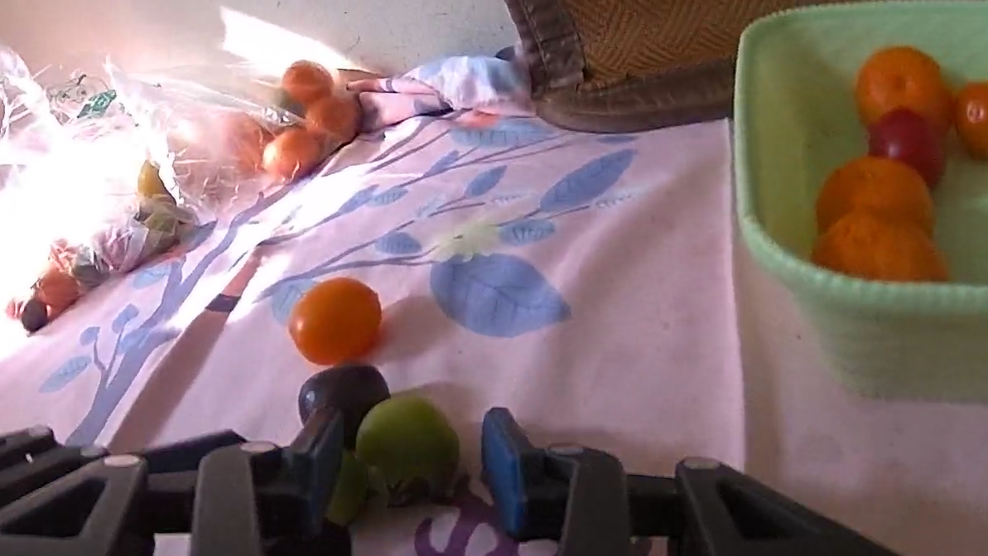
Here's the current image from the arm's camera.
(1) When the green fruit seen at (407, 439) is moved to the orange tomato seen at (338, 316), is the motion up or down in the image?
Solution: up
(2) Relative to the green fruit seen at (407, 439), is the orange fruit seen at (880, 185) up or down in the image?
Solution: up
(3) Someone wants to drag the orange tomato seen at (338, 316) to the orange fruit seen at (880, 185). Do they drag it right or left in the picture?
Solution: right
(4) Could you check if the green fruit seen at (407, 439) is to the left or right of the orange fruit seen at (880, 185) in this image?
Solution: left
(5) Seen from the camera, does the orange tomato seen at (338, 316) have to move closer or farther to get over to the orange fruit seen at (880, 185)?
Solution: closer
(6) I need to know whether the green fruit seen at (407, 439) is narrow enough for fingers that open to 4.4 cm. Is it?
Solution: Yep
